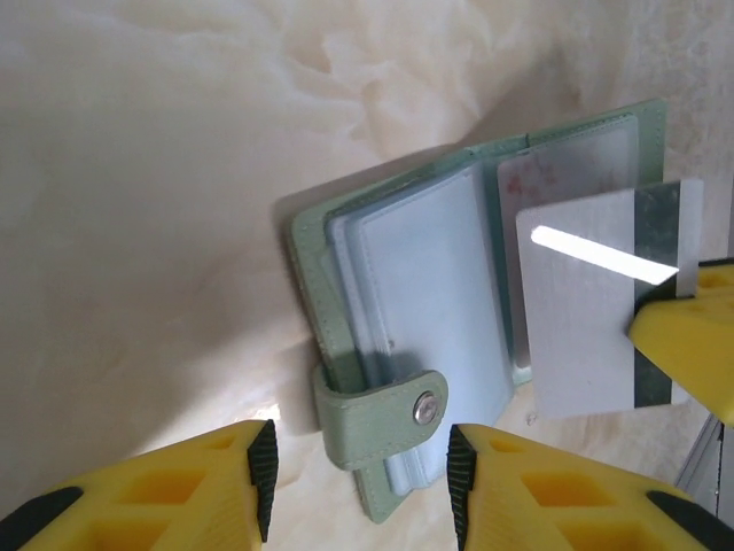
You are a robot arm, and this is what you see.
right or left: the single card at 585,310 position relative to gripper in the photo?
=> right
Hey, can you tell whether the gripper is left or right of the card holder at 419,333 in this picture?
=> left
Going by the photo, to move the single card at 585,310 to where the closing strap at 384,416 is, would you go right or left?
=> left
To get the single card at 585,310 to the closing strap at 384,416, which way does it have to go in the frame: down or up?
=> down
